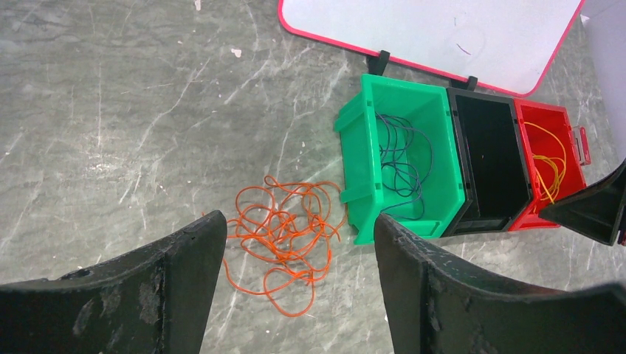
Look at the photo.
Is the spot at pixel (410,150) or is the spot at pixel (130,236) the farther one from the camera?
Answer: the spot at pixel (410,150)
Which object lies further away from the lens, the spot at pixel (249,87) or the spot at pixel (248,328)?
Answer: the spot at pixel (249,87)
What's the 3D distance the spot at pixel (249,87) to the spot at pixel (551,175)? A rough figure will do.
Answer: 468 mm
